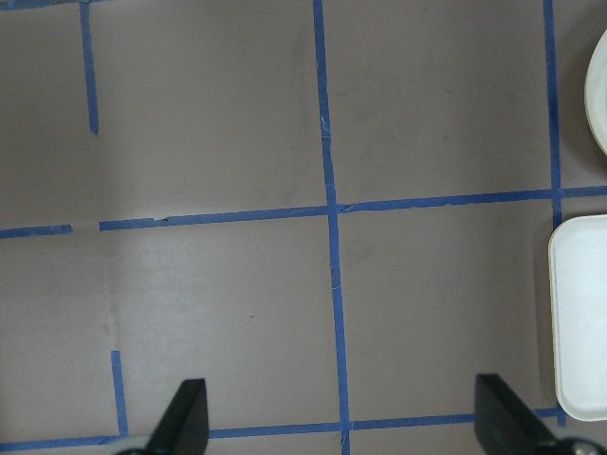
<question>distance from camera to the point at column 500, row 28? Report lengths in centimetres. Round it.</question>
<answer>About 45 centimetres.</answer>
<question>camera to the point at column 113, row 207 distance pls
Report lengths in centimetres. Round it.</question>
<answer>About 47 centimetres from the camera.</answer>
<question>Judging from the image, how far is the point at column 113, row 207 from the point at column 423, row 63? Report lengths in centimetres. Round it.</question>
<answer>Roughly 36 centimetres in a straight line.</answer>
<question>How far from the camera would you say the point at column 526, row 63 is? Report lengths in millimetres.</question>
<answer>457 millimetres.</answer>
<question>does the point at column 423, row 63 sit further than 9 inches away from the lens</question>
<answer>Yes.</answer>
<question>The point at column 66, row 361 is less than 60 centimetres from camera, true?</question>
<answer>Yes.</answer>
